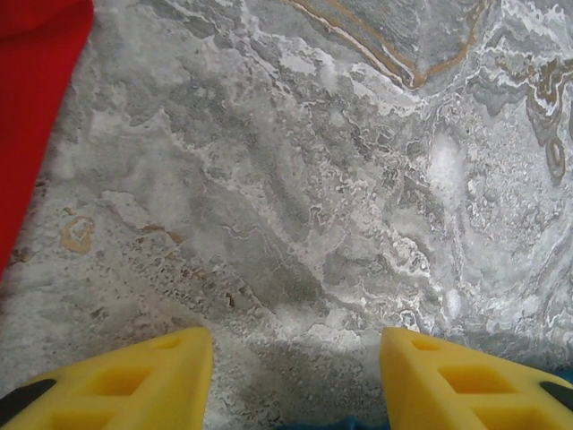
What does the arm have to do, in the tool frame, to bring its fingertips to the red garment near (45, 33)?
Left: 5.2 centimetres, up: 7.5 centimetres, forward: 1.2 centimetres
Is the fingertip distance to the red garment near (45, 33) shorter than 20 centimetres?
Yes
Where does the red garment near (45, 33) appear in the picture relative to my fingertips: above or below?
Above
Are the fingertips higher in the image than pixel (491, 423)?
Yes
